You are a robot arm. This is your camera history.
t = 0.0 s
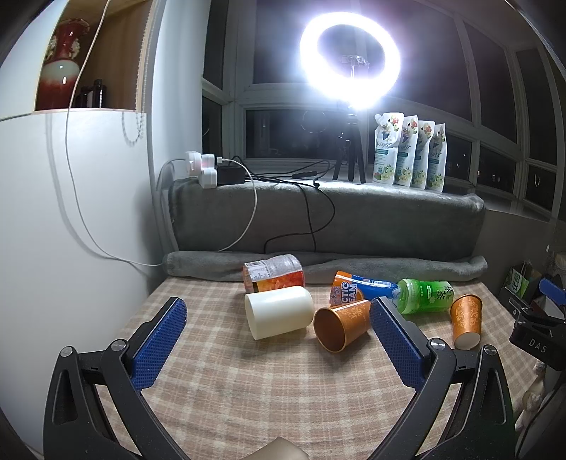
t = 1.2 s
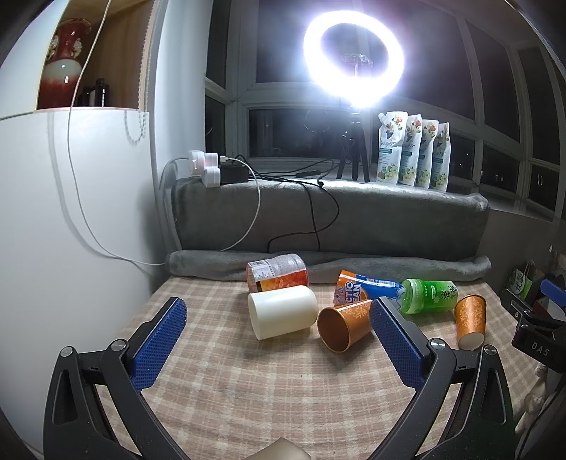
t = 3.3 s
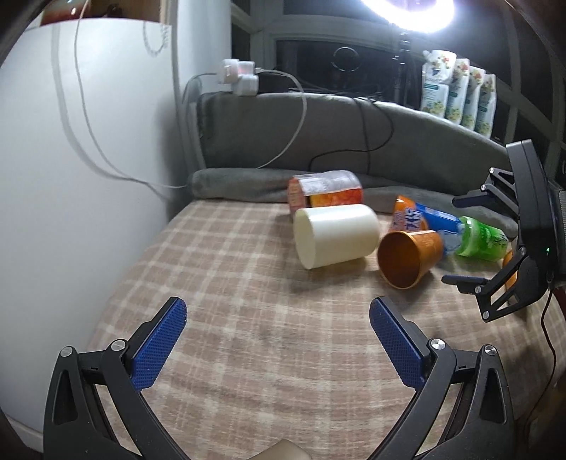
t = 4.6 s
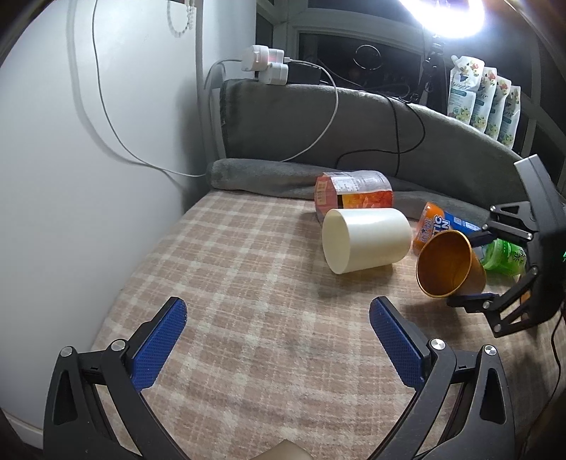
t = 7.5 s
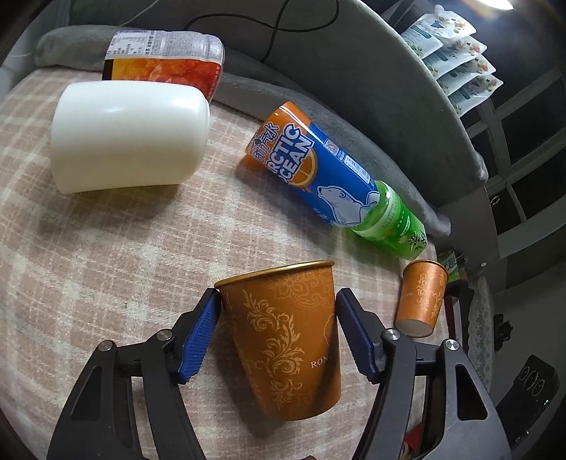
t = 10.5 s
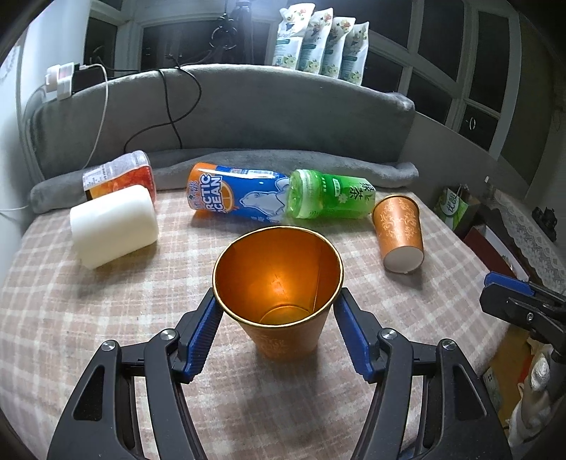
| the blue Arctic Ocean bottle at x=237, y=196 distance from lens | 0.243m |
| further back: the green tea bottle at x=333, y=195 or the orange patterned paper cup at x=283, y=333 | the green tea bottle |
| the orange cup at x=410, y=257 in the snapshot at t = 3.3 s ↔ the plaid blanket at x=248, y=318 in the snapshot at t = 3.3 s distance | 0.209m |
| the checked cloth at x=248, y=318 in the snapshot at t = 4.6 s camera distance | 0.197m |
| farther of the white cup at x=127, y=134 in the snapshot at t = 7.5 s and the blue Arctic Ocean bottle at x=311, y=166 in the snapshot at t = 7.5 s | the blue Arctic Ocean bottle |
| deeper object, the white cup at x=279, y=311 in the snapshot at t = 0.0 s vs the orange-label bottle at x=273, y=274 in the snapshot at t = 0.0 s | the orange-label bottle |
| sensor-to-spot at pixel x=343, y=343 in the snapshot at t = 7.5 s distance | 0.175m |
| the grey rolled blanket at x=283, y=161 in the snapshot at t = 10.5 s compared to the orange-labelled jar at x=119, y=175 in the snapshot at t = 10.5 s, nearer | the orange-labelled jar |
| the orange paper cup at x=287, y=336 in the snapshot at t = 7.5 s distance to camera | 0.089m |
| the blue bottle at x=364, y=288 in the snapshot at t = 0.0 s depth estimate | 0.339m |
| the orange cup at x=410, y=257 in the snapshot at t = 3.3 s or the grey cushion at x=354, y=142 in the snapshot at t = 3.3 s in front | the orange cup |
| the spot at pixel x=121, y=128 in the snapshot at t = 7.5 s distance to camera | 0.078m |
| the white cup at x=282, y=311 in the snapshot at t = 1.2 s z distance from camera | 0.290m |
